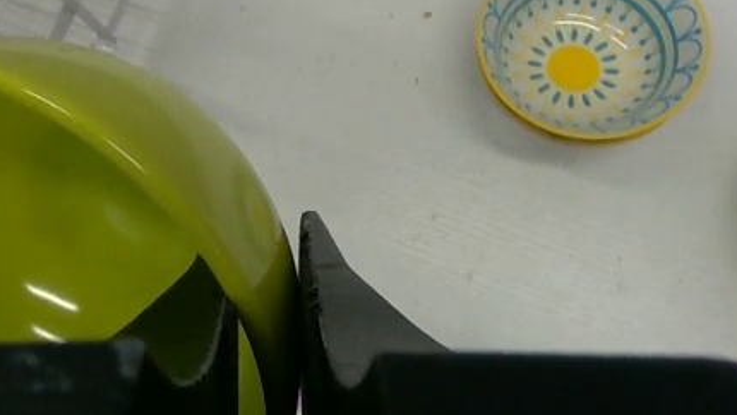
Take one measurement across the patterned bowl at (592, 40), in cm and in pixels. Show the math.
Actual span ≈ 12.1 cm
Edge pixels: (477, 42), (707, 42)
Apparent span = 707 - 477 = 230 px
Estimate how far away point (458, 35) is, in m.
0.454
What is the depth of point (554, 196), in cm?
42.1
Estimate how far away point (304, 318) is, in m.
0.105
